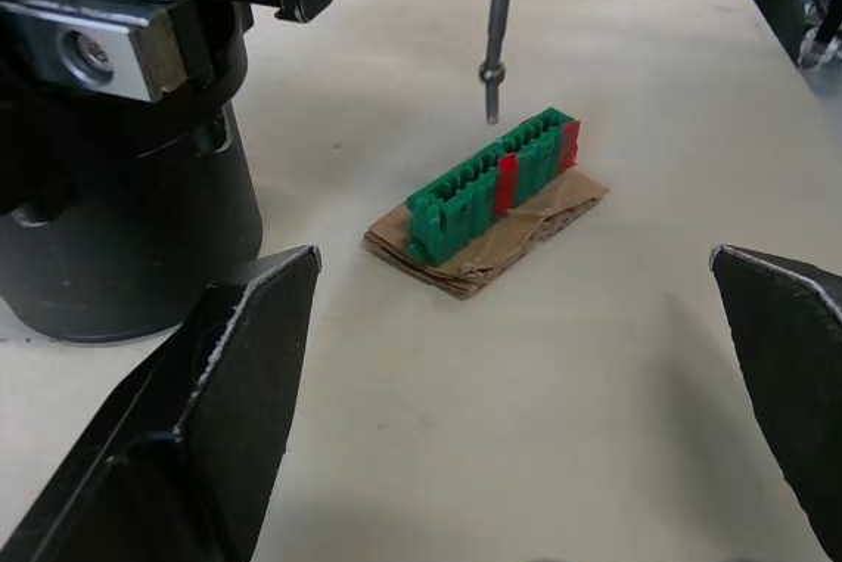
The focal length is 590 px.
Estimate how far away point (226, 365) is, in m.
0.064
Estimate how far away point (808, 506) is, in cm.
7.3
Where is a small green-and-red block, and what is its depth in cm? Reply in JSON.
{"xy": [453, 208], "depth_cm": 11.7}
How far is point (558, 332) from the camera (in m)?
0.114
